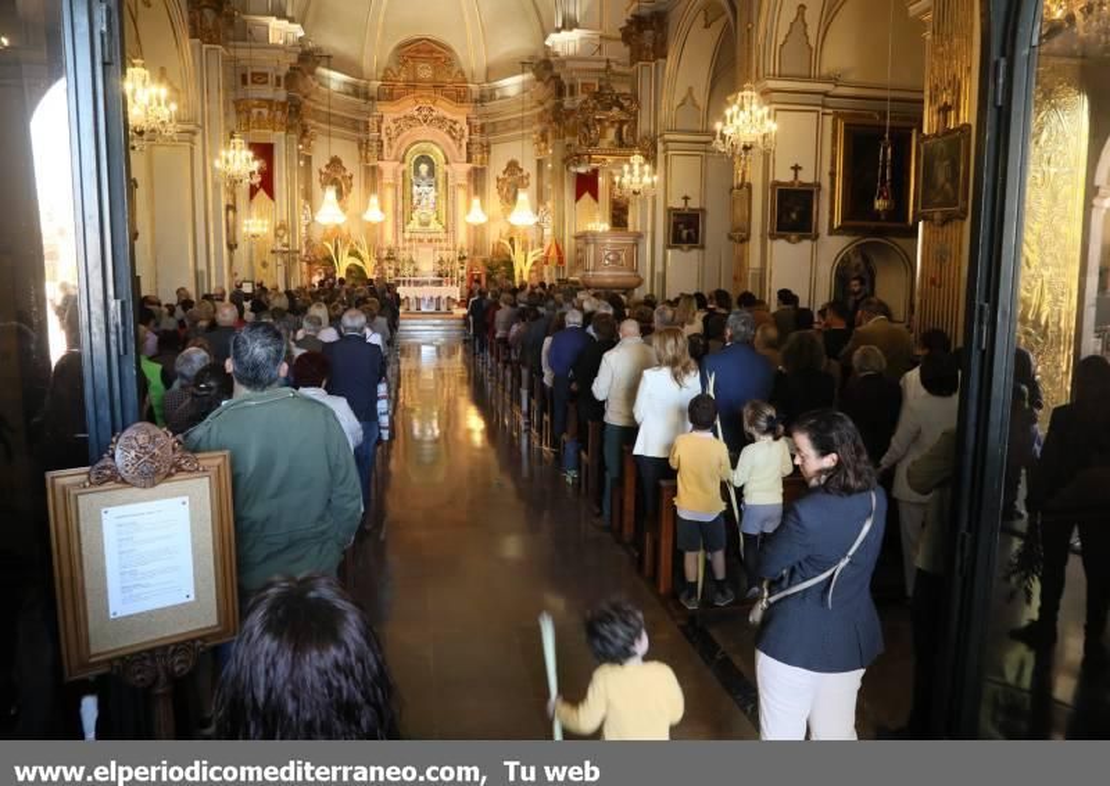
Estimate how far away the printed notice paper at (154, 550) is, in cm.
274.4
